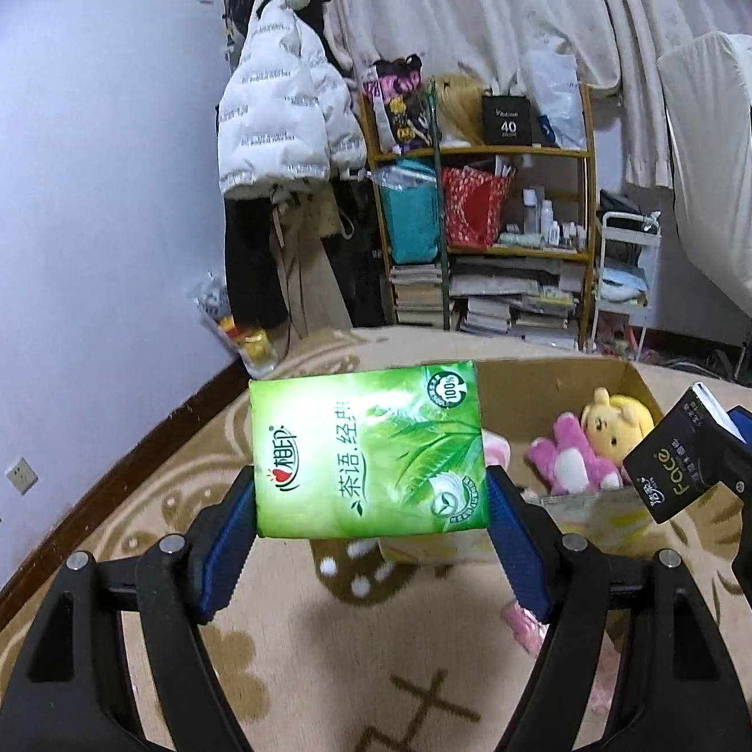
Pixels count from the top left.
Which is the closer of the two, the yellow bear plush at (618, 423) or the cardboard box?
Of the yellow bear plush at (618, 423) and the cardboard box, the one in front from the camera's view is the yellow bear plush.

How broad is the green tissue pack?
From the image, the width of the green tissue pack is estimated at 0.069m.

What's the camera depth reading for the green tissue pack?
The green tissue pack sits 0.100m from the camera.

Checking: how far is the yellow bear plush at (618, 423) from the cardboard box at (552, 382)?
The yellow bear plush at (618, 423) and the cardboard box sit about 0.080m from each other.

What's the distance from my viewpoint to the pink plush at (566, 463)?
Looking through the camera, the pink plush at (566, 463) is about 0.281m away.

